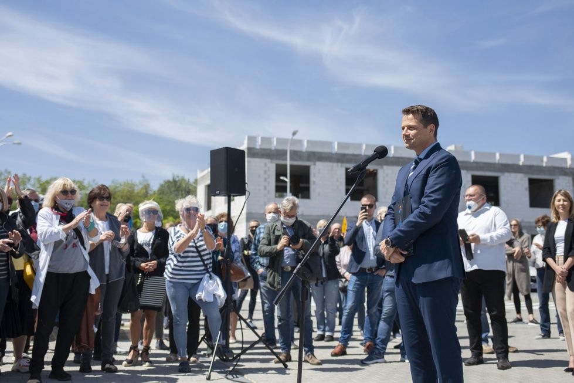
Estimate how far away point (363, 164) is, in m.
4.871
